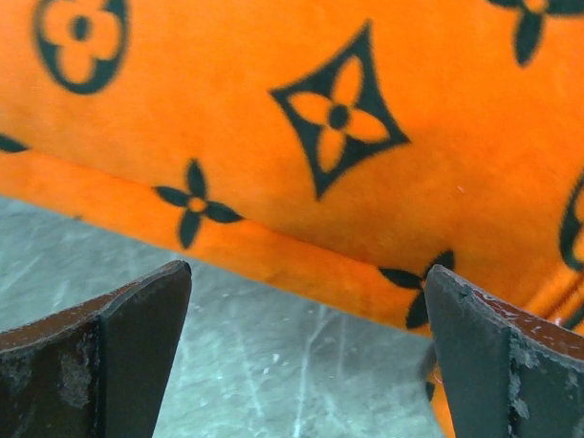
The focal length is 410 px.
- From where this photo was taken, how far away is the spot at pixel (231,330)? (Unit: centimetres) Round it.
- 37 cm
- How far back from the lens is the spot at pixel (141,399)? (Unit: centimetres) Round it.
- 11 cm
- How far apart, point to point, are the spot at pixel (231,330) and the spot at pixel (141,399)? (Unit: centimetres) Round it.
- 26 cm
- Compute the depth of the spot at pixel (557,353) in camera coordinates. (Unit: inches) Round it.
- 3 in
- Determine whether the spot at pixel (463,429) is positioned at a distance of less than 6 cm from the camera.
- no
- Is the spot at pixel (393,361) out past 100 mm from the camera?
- yes
